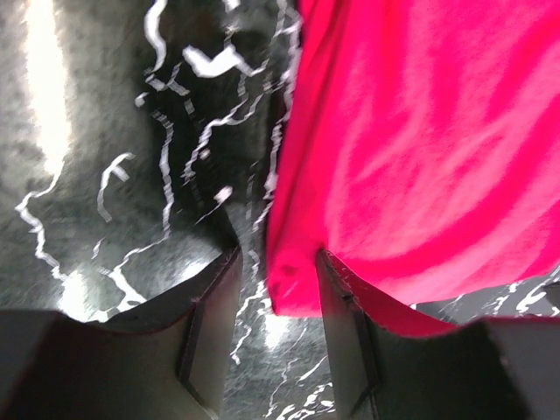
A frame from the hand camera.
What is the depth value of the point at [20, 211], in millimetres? Roughly 113 millimetres
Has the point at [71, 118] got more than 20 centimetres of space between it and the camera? Nope
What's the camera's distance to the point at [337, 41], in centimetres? Roughly 10.5 centimetres
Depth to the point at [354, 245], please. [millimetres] Roughly 147 millimetres
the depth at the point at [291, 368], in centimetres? Roughly 21.9 centimetres
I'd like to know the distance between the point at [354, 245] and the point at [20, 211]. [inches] Roughly 4.9 inches
